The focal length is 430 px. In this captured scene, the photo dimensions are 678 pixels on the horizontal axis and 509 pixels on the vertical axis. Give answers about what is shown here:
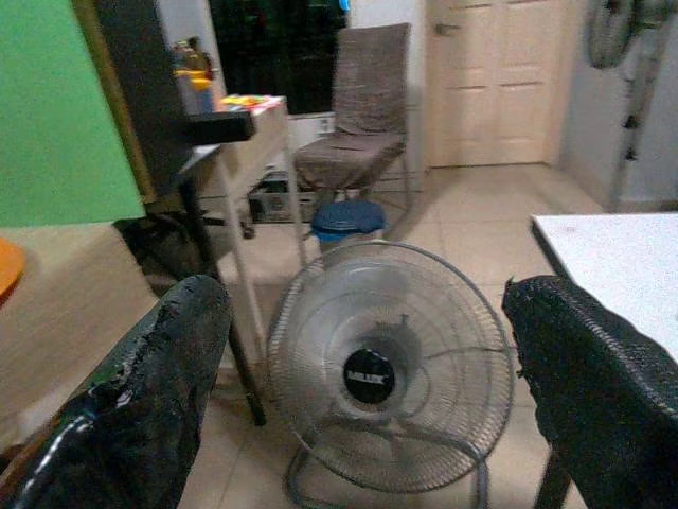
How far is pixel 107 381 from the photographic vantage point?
0.202ft

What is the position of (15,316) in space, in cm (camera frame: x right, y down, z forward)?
(-29.6, 5.9, 39.2)

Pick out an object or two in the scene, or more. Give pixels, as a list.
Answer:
- grey chair (364, 105)

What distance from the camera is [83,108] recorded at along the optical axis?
0.464m

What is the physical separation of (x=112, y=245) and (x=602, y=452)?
0.536m

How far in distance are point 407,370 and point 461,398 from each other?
3.82 inches

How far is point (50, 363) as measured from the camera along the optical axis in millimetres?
421

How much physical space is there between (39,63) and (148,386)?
523 mm

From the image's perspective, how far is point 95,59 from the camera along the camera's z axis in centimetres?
44.2

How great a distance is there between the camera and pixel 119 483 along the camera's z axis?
0.198 feet

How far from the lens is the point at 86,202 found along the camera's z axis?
52.4 centimetres

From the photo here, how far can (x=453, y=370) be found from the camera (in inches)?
27.88

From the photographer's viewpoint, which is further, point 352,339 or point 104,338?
point 352,339

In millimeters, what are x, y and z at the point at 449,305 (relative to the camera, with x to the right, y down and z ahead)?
(183, 90, 710)

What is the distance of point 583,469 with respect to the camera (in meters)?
0.073

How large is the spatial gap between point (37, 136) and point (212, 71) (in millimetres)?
560

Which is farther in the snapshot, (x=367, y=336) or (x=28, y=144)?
(x=367, y=336)

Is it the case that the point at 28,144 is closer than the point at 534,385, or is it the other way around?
the point at 534,385
